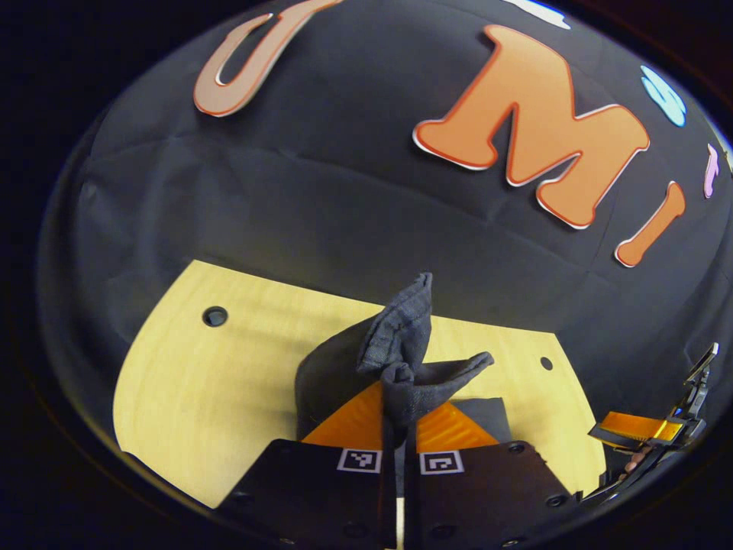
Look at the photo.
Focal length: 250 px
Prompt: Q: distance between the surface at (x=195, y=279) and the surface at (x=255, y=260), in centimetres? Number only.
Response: 16.8

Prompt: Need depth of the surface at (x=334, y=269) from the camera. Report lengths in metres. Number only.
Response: 0.493

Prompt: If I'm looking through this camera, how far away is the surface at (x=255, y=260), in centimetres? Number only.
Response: 48.3

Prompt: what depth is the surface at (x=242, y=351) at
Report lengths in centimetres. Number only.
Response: 38.8

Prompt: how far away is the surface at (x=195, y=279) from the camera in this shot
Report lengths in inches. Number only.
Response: 18.3

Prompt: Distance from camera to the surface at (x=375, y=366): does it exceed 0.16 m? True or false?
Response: false

